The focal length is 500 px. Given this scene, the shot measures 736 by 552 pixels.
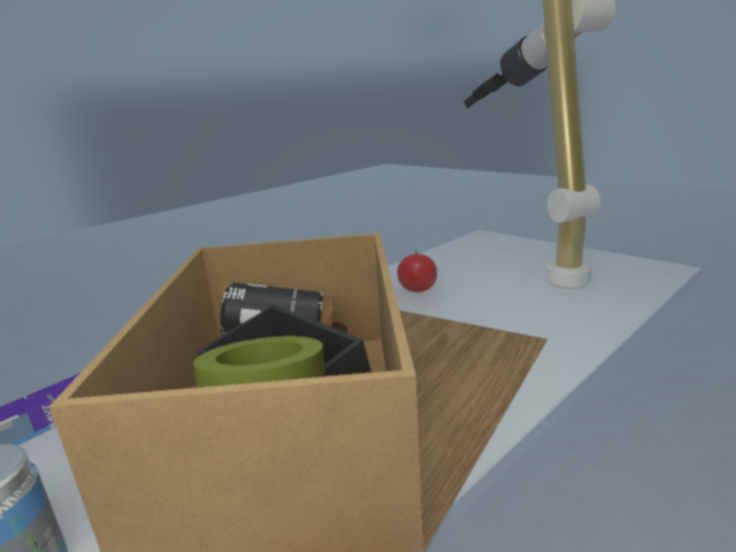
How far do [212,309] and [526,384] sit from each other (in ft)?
1.465

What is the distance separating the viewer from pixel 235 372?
386 millimetres

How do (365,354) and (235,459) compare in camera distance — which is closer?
(235,459)

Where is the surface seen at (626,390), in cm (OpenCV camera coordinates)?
(84.3, 37.4, 161.7)

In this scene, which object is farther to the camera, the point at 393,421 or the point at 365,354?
the point at 365,354

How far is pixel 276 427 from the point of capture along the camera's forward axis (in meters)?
0.364

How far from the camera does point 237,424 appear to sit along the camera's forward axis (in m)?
0.362

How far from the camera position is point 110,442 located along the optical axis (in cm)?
36.2

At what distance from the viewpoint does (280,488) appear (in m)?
0.384

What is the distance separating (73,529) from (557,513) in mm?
1075

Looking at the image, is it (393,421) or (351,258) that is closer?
(393,421)

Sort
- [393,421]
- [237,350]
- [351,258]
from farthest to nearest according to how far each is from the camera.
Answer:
[351,258] > [237,350] > [393,421]

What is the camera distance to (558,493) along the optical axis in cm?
123.7

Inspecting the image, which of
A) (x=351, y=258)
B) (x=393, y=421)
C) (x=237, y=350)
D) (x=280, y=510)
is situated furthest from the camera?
(x=351, y=258)

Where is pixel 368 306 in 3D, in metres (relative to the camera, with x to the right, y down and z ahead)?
(0.001, 0.046, 0.740)

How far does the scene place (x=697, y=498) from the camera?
119.5 cm

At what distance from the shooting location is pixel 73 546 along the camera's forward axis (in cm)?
44.4

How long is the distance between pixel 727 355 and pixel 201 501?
1.976 meters

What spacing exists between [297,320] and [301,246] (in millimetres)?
183

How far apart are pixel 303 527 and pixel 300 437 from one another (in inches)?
3.45

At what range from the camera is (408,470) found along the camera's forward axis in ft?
1.259

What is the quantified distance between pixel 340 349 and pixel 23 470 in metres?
0.279

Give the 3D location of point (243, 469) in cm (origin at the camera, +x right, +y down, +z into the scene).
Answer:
(-9.5, 14.7, 37.6)
